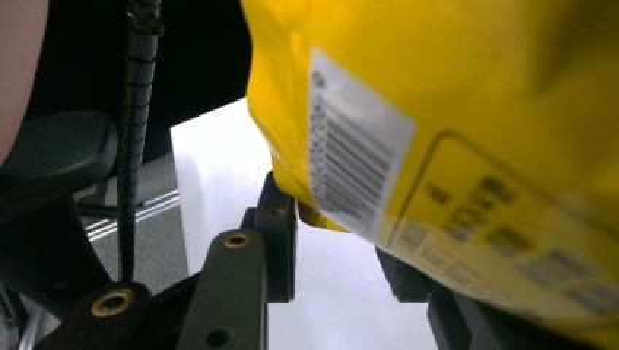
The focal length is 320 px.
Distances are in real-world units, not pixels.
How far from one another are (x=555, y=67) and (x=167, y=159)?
1.465 meters

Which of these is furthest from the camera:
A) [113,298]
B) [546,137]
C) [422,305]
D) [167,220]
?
[167,220]

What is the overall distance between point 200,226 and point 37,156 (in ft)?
0.387

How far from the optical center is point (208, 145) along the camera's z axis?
1.054ft

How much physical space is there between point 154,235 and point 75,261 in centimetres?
87.5

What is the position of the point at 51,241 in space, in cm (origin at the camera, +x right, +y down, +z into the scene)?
(-21.4, 5.5, 26.2)

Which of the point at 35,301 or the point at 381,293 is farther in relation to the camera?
the point at 35,301

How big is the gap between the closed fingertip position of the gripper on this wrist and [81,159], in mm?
187

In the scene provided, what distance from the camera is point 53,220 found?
253 millimetres

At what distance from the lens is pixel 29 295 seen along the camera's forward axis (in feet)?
0.939

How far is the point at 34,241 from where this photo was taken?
0.251 metres

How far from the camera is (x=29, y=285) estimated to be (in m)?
0.278

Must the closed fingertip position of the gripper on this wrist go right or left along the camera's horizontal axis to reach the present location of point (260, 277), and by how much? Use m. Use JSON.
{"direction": "left", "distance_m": 0.019}

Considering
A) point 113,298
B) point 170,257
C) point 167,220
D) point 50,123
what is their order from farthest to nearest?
point 167,220, point 170,257, point 50,123, point 113,298

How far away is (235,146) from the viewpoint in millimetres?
312

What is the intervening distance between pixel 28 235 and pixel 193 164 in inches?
5.37

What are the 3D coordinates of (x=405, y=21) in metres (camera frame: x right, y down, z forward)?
(0.012, -0.020, 0.041)

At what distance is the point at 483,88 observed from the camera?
0.126ft

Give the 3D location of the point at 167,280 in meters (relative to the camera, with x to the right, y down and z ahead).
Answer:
(-0.433, 0.325, 0.966)

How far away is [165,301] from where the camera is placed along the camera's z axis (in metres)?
0.068

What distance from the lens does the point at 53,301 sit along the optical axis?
0.292 m

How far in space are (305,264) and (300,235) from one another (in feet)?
0.078

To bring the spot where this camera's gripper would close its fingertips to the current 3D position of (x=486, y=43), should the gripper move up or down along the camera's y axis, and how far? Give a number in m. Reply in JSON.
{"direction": "up", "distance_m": 0.022}

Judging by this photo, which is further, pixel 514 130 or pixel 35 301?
pixel 35 301

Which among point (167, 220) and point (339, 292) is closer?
point (339, 292)

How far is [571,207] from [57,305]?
1.282 ft

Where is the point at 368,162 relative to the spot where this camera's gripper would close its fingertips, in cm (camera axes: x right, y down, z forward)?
(0.1, -0.9, -5.8)
